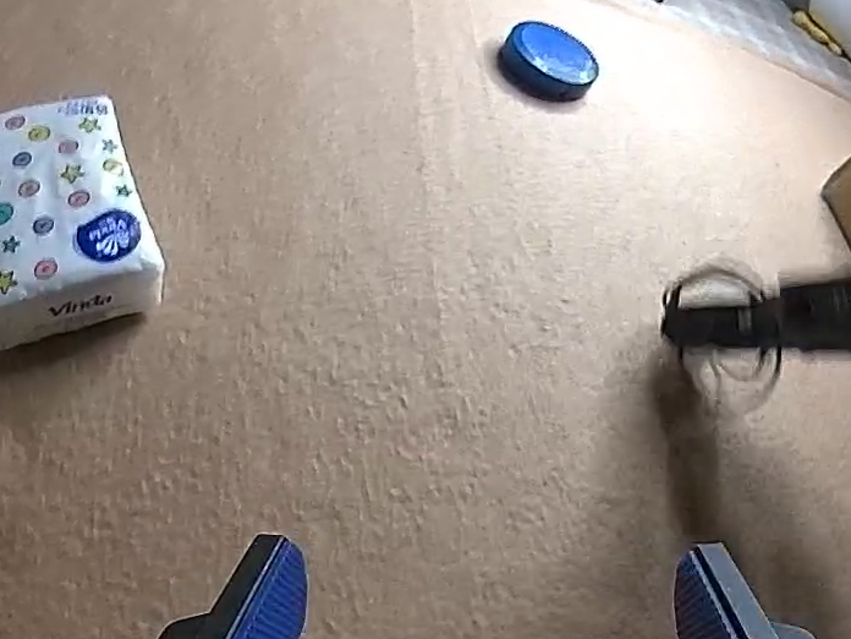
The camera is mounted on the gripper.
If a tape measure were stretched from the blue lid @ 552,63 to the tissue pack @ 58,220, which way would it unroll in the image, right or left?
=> left
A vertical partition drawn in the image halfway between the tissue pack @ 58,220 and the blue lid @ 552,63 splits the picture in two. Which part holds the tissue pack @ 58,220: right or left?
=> left
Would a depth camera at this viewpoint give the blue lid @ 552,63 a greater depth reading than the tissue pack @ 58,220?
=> yes
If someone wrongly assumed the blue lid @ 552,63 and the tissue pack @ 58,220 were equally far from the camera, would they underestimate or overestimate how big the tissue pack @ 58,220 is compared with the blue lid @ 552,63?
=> overestimate
